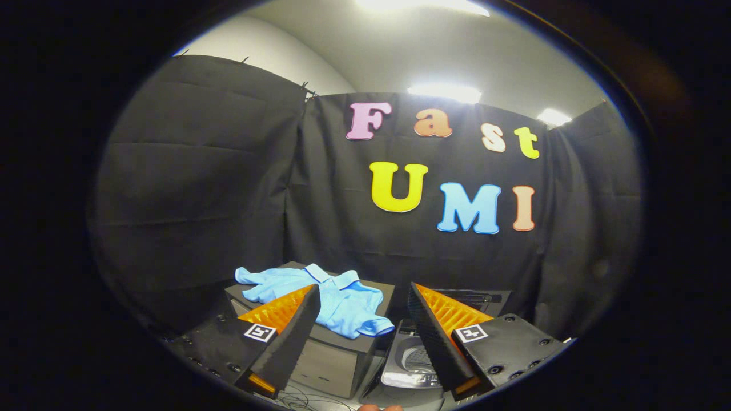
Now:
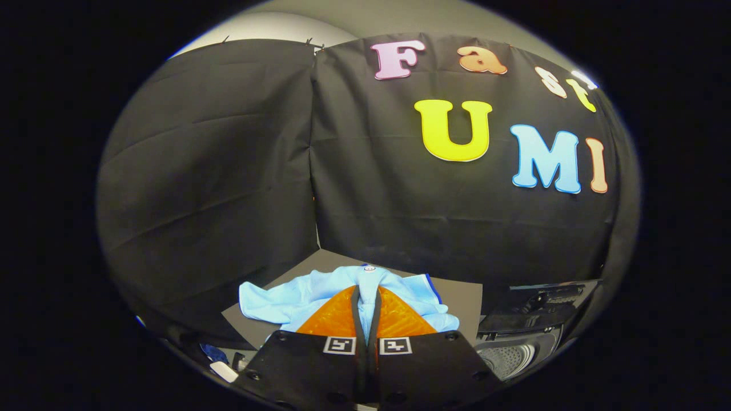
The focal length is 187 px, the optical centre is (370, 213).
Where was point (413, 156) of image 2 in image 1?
[363, 206]
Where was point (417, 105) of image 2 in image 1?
[371, 165]
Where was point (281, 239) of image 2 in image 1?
[253, 257]
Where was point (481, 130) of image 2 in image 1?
[416, 188]
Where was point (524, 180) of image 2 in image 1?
[447, 226]
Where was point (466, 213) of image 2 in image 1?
[399, 250]
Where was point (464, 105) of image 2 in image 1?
[406, 167]
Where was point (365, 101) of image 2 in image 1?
[334, 158]
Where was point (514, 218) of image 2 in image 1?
[439, 254]
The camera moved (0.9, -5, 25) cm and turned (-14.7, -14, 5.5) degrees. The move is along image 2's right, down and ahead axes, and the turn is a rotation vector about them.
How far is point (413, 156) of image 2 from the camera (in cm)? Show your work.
Match in image 1: (363, 206)
Lens distortion: too large to triangulate
Depth ≈ 72.4 cm
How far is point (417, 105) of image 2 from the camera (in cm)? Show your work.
Match in image 1: (371, 165)
Lens distortion: too large to triangulate
Depth ≈ 64.1 cm
